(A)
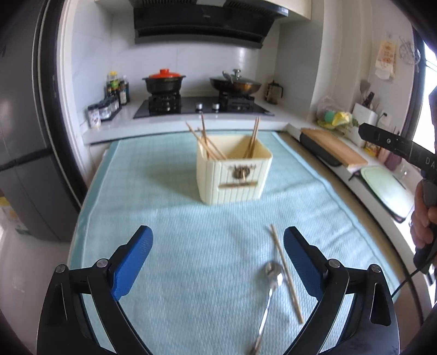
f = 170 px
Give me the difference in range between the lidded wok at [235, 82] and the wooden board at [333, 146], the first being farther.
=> 18.9cm more distance.
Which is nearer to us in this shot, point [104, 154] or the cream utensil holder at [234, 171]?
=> It looks like the cream utensil holder at [234, 171] is nearer.
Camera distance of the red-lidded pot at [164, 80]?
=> 74.4cm from the camera.
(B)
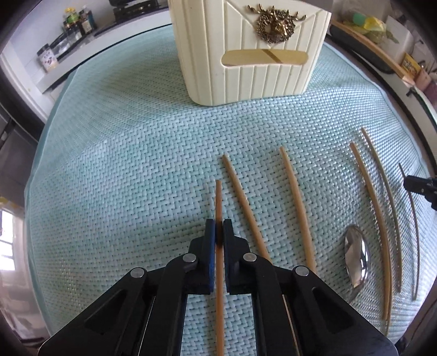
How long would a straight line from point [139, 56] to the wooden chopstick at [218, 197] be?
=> Roughly 34.2cm in a straight line.
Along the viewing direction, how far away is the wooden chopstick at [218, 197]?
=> 13.9cm from the camera.
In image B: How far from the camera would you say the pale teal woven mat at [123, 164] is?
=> That's 15.6cm.
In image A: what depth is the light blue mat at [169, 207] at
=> It's about 38.7cm away.
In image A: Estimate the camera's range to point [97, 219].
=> Approximately 33.1cm.
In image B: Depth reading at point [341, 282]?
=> Around 10.1cm.
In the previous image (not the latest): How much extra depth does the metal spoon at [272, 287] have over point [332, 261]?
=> Approximately 19.0cm.
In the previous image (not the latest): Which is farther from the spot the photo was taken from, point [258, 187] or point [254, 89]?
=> Point [254, 89] is further.
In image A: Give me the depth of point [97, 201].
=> Estimated at 37.5cm.
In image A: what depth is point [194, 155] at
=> Point [194, 155] sits about 58.4cm away.
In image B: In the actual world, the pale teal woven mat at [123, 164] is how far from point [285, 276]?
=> It's about 17.1cm.
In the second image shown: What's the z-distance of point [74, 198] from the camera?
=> Roughly 14.4cm from the viewpoint.
